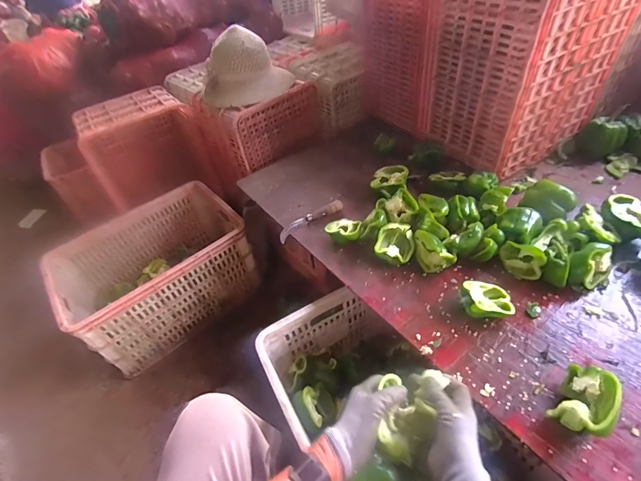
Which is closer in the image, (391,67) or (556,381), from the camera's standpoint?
(556,381)

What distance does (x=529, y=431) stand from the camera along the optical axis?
0.493 meters

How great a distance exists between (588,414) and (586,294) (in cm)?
27.9

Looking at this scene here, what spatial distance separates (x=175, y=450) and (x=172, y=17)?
2.416 m

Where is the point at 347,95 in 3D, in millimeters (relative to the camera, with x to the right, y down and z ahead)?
(104, -562, 1291)

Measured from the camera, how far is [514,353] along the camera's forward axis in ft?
1.894

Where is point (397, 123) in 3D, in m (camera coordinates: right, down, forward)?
(0.279, -0.425, 1.209)

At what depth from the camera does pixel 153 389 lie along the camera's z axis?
1.123 metres

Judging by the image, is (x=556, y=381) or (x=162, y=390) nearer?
(x=556, y=381)

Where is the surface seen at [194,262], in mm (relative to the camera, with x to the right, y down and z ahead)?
(-393, 68, 1042)

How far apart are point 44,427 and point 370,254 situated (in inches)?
51.53

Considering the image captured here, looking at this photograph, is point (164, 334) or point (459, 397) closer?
point (459, 397)

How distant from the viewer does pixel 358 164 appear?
3.498ft

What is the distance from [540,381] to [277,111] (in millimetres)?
1141

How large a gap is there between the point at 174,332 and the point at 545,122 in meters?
1.297

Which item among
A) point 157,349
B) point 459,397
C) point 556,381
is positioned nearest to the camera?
point 459,397

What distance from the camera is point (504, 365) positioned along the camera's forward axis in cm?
56.5

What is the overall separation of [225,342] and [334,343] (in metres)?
0.432

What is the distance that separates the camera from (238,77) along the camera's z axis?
1292 mm

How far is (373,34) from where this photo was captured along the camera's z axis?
1192 mm

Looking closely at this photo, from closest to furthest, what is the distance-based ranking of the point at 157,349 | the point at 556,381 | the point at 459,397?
the point at 459,397
the point at 556,381
the point at 157,349

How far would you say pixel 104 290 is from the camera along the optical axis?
1583mm

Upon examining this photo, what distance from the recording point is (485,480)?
1.227 ft
